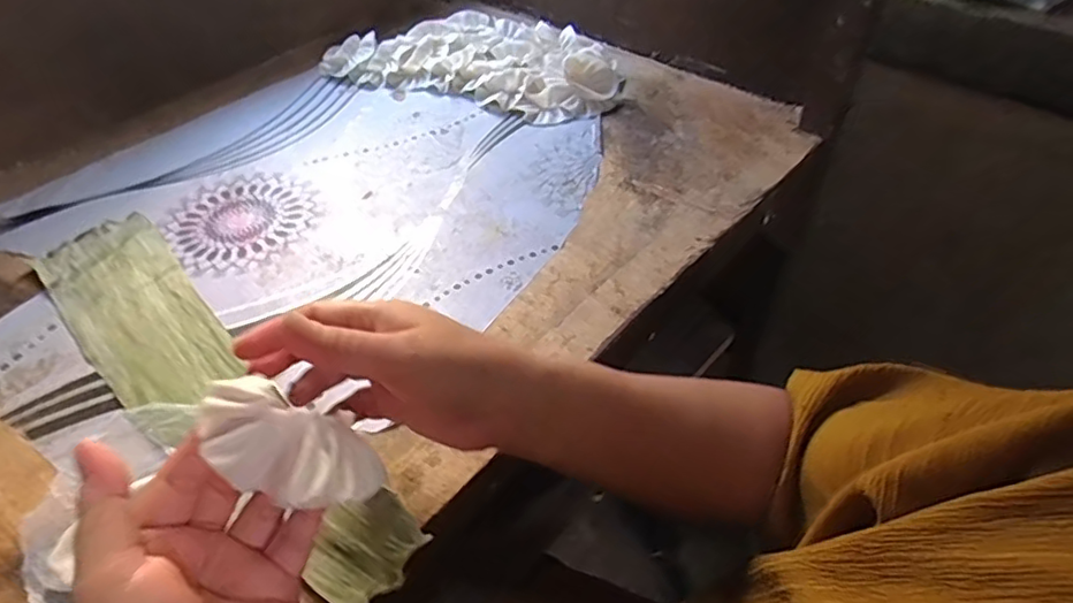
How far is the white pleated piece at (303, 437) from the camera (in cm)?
26.7
